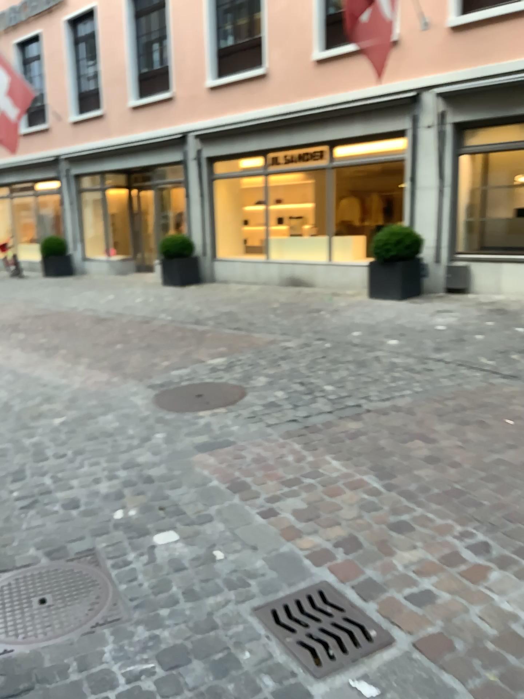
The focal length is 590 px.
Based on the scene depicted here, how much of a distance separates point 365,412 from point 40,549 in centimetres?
222

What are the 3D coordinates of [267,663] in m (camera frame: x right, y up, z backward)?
(0.02, -0.95, -1.73)

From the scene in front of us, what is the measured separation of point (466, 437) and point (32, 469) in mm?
2426

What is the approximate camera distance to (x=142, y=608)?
6.57ft

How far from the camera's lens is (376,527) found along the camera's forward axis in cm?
246

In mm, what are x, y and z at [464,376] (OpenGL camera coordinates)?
(1582, -272, -4570)

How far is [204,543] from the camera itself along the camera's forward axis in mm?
2408

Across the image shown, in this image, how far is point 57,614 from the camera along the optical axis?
2000 millimetres

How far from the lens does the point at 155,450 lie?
343 cm

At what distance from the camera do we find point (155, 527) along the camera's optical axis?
8.33 ft

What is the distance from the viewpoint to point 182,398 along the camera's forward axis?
443cm

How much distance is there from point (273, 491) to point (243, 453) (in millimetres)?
524

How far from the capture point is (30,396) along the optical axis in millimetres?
4707

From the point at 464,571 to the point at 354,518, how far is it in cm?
54

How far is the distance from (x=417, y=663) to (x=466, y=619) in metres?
0.26

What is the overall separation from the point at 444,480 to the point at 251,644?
55.0 inches

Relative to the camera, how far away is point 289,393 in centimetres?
443

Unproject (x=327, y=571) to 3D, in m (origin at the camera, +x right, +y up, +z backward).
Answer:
(0.25, -0.85, -2.19)
